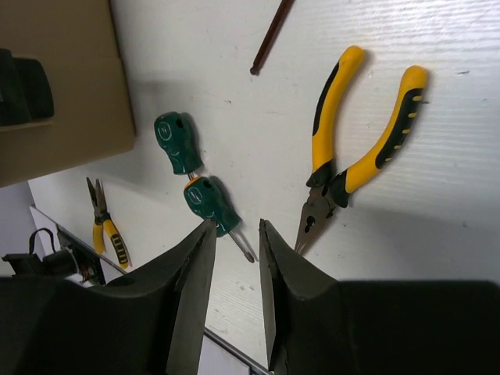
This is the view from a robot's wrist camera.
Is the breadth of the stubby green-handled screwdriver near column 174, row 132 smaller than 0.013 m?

nope

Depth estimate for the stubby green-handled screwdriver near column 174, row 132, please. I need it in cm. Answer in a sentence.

The stubby green-handled screwdriver near column 174, row 132 has a depth from the camera of 28.6 cm.

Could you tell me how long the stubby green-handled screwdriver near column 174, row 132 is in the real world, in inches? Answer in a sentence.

The longest measurement of the stubby green-handled screwdriver near column 174, row 132 is around 2.4 in.

